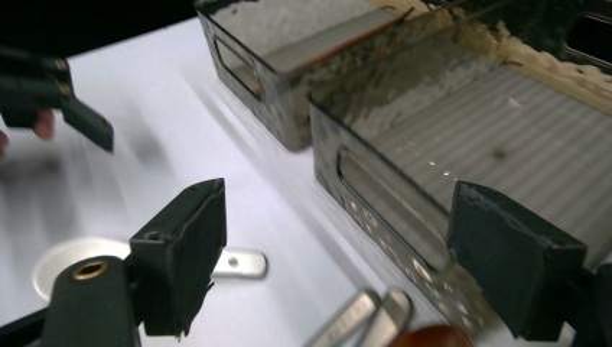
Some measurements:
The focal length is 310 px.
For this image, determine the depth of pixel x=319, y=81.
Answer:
Around 22.1cm.
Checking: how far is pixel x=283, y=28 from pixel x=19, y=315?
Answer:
Around 33.5cm.
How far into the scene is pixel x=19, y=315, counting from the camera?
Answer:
Around 19.2cm.
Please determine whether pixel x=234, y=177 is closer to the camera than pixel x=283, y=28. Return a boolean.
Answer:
True
